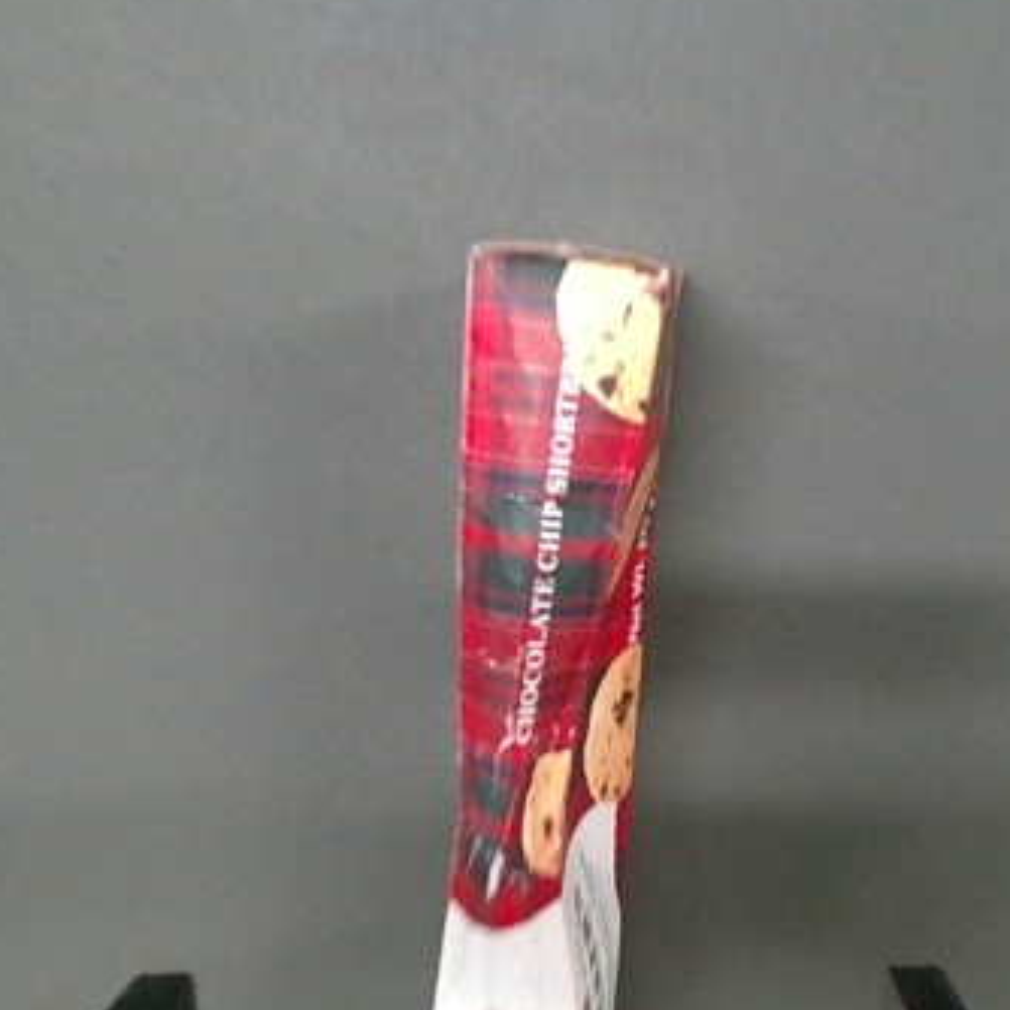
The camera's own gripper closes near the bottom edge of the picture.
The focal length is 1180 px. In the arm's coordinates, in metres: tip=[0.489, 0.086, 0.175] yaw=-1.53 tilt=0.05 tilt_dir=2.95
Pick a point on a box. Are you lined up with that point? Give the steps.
Box: at (542, 769)
Where the gripper would land: (565, 746)
Gap right in the image ≈ -0.005 m
Gap up in the image ≈ -0.004 m
Image right, in the arm's axes = (cos(yaw), sin(yaw)) = (cos(-1.53), sin(-1.53)) = (0.041, -0.999)
Image up, in the arm's axes = (-sin(yaw), cos(yaw)) = (0.999, 0.041)
Move = gap right · image right + gap up · image up = -0.005 · (0.041, -0.999) + (-0.004) · (0.999, 0.041) = (-0.004, 0.005) m
Target = tip + move = (0.489, 0.086) + (-0.004, 0.005) = (0.485, 0.091) m
Distance to move = √((-0.004)² + 0.005²) = 0.006 m
Lined up (within 0.02 m)? 0.006 < 0.02, so yes
